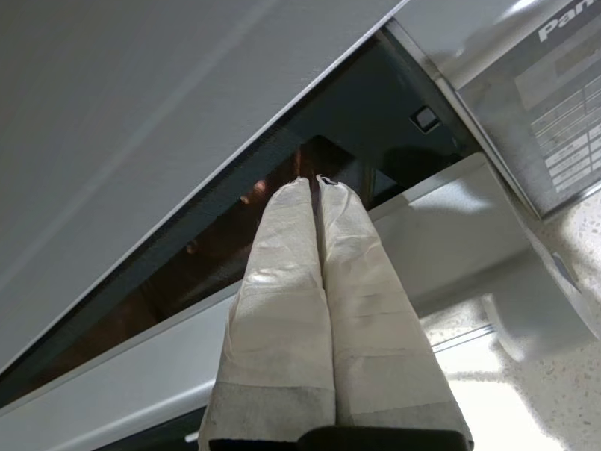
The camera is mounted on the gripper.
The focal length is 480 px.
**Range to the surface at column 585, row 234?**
approx. 35.9 centimetres

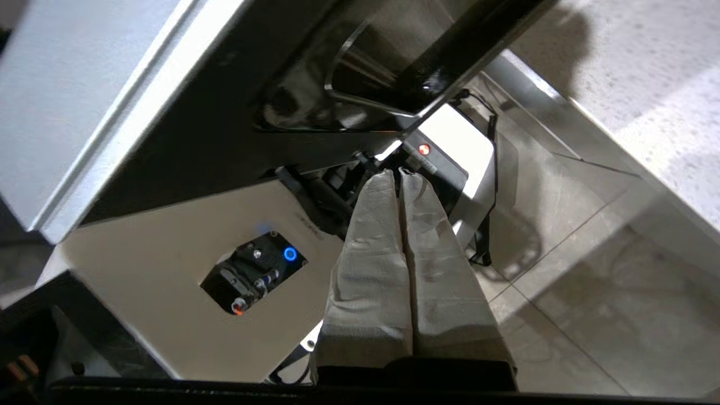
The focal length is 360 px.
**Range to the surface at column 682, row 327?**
approx. 101.3 centimetres

